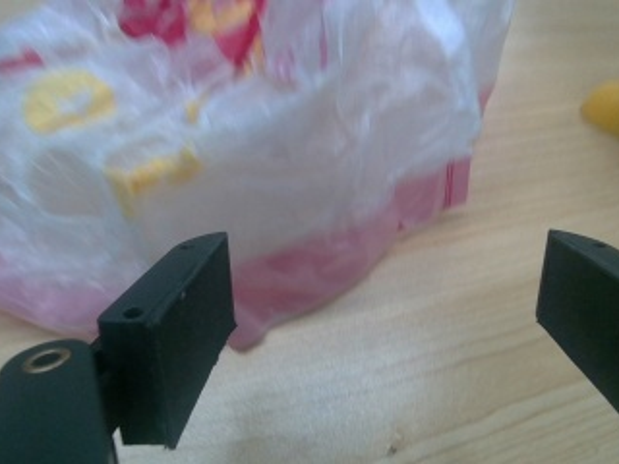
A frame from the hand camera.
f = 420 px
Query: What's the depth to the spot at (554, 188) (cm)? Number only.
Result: 19.9
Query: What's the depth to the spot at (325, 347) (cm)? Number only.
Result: 15.0
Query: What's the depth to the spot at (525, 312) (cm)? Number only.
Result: 15.9
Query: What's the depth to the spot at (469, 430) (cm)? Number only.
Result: 13.4
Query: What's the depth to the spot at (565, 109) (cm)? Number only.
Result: 23.6
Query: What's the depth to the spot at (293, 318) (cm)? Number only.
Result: 15.6
